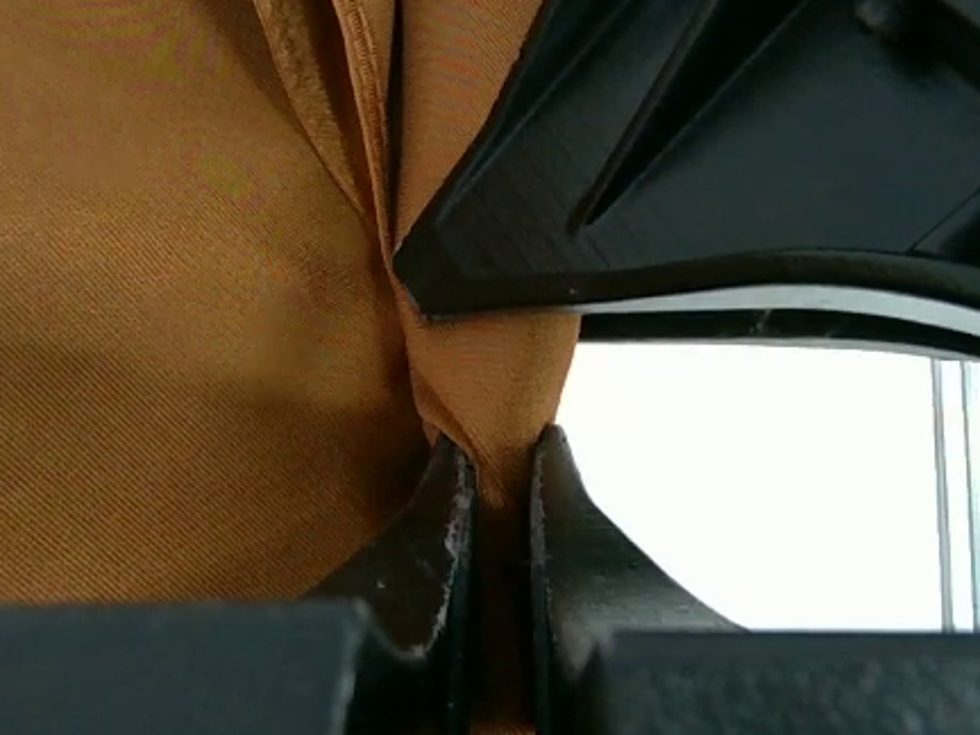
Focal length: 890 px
Question: how far till the fingertips are even with the napkin at [46, 243]
Answer: 0.8 centimeters.

Question: Which way is the napkin at [46, 243] from the fingertips, left or right, and how far?
(A) 6.3 centimeters to the left (B) 6.3 centimeters to the right
Answer: A

